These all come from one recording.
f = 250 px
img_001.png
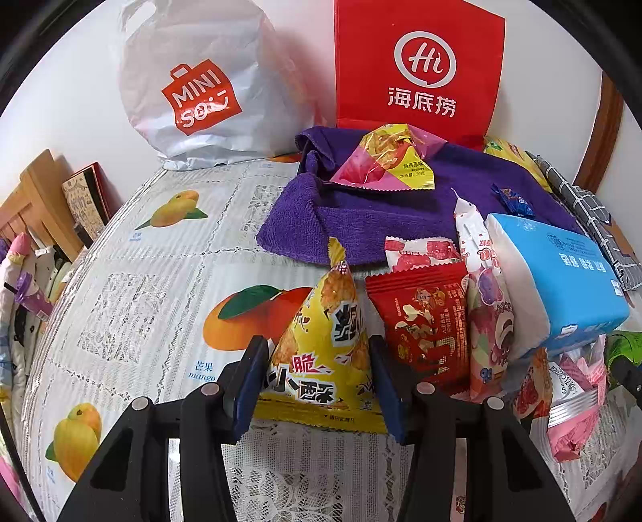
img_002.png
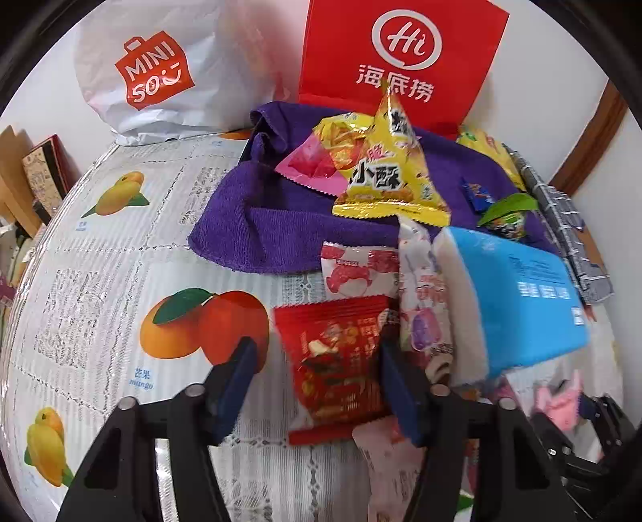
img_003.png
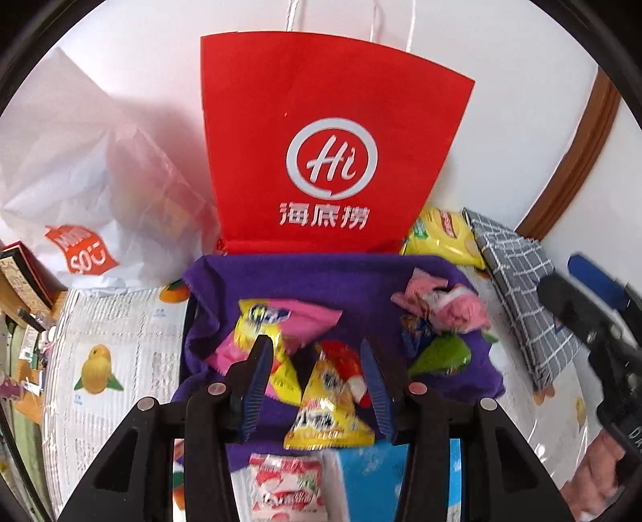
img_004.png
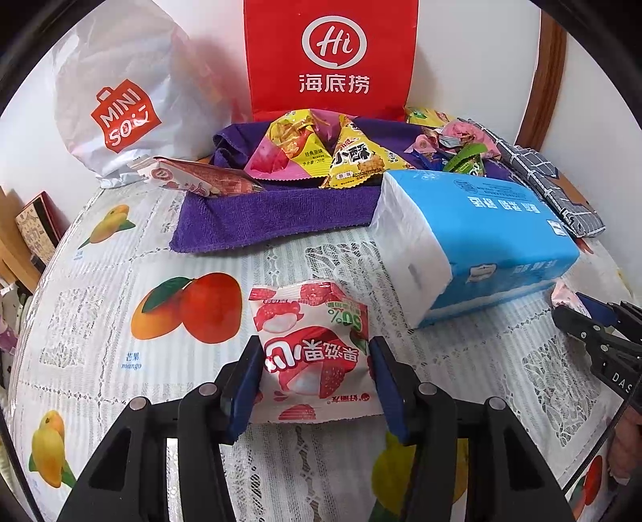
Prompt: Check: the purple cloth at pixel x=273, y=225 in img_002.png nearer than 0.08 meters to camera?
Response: No.

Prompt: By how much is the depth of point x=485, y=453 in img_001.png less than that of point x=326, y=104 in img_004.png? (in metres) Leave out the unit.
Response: 0.235

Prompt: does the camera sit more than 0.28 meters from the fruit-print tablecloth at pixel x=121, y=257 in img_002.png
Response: No.

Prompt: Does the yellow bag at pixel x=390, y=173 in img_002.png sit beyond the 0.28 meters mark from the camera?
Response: No.

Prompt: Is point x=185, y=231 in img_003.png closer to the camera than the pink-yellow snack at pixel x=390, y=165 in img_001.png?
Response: No.

